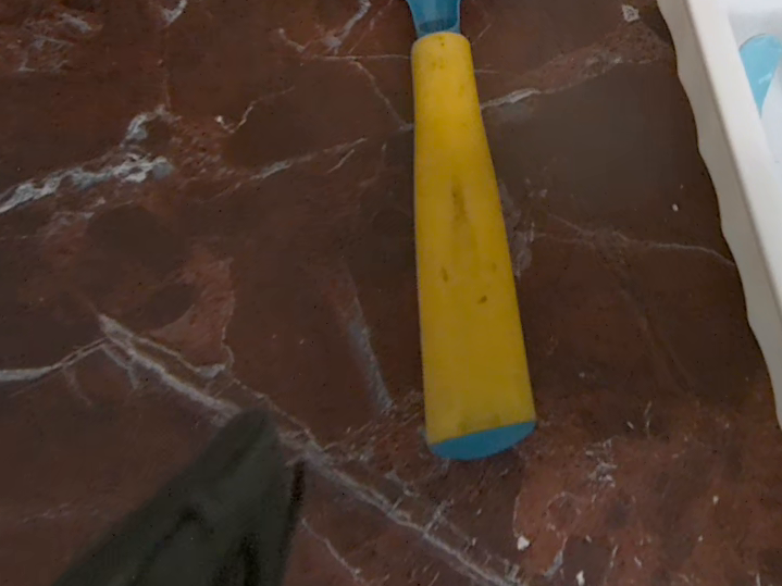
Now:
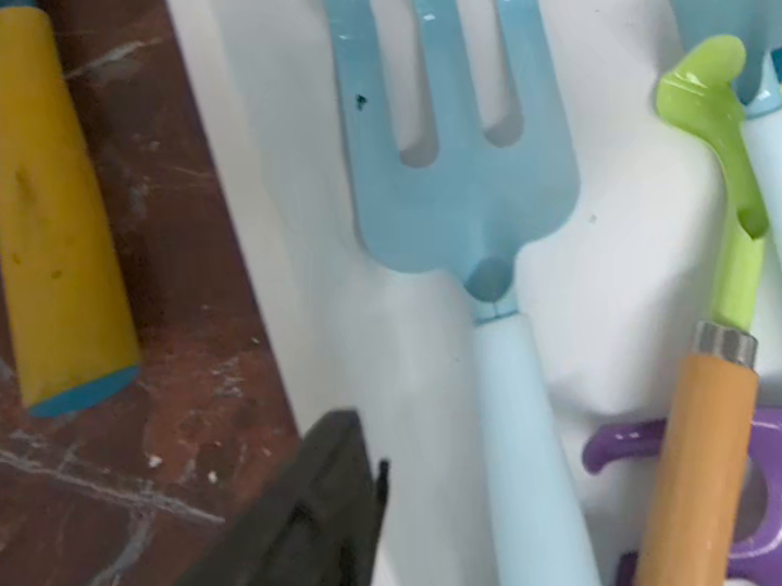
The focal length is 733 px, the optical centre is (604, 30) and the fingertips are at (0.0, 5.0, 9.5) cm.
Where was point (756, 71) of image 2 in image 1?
out of view
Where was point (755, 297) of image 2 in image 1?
out of view
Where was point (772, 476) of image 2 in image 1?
out of view
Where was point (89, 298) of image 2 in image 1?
[505, 332]
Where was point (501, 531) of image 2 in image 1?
out of view
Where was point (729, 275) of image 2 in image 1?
out of view
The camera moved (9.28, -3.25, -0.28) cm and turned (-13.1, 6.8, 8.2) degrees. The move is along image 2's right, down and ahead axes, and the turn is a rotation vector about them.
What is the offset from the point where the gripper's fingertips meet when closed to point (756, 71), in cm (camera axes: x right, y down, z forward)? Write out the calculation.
Same point in image 1: out of view, so can't triangulate
Depth by eye ≈ 22.0 cm
Right of the camera = (x − centre x) × depth ÷ focal length = (756 − 604) × 22.0 ÷ 733 = 4.6 cm
Down from the camera = (y − centre y) × depth ÷ focal length = (71 − 30) × 22.0 ÷ 733 = 1.2 cm
Offset = (right, down, depth) − fingertips = (4.6, 1.2, 22.0) − (0.0, 5.0, 9.5) = (4.6, -3.8, 12.5) cm
Would the fingertips close on that exact spot? no
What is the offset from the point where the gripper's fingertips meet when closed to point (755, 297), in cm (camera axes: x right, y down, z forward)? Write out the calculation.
Same point in image 1: out of view, so can't triangulate
Depth by eye ≈ 22.1 cm
Right of the camera ≈ 4.6 cm
Down from the camera ≈ 7.5 cm
Offset = (right, down, depth) − fingertips = (4.6, 7.5, 22.1) − (0.0, 5.0, 9.5) = (4.6, 2.5, 12.6) cm
Would the fingertips close on that exact spot? no
